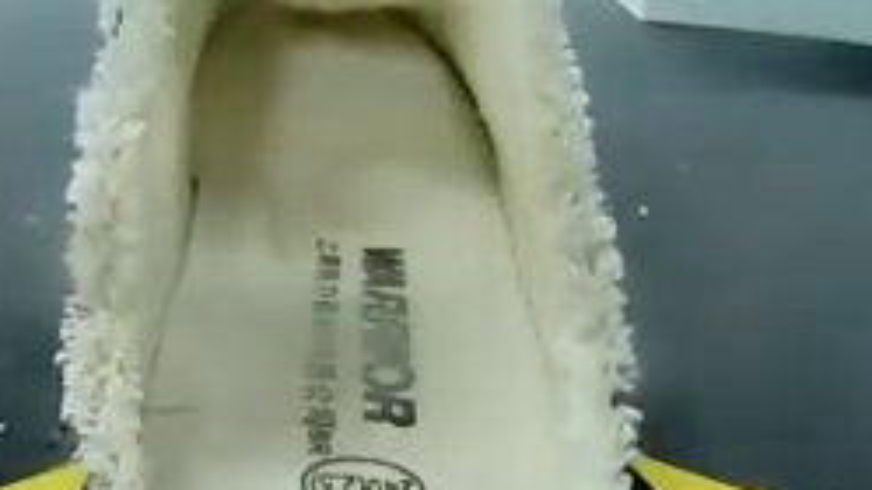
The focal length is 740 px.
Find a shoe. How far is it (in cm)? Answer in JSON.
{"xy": [348, 341], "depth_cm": 12.6}
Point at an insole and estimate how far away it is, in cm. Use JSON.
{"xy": [355, 467], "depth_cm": 10.2}
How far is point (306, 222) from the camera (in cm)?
14.9
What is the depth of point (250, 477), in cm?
9.7
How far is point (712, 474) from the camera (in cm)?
13.3
